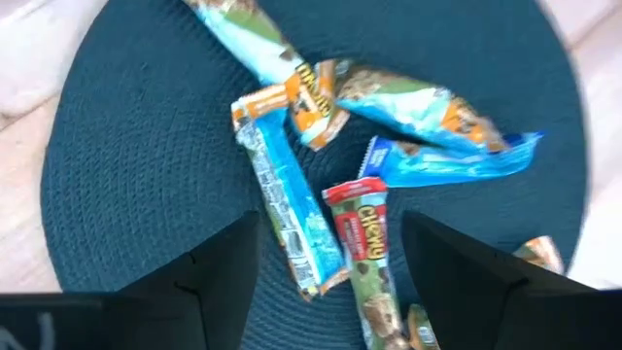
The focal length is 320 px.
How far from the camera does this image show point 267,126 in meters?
0.177

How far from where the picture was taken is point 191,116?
18.8 centimetres

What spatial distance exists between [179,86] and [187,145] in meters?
0.035

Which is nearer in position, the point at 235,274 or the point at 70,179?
the point at 235,274

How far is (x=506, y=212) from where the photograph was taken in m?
0.238

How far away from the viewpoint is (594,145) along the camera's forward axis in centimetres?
25.7

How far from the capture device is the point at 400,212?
0.723 feet

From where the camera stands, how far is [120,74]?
7.03 inches

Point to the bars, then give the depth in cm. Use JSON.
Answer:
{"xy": [330, 282], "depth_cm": 20.5}

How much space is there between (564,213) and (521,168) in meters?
0.066

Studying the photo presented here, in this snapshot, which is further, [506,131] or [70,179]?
[506,131]

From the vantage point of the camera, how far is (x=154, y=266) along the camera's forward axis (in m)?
0.189

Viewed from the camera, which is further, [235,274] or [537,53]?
[537,53]

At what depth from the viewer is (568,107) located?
0.245 meters

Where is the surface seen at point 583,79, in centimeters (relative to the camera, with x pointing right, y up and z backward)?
(22.0, 7.4, -25.0)

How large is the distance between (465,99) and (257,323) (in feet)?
0.687

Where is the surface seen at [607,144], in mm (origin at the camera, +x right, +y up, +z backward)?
(248, 23, -259)

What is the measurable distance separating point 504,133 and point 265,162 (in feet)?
0.592
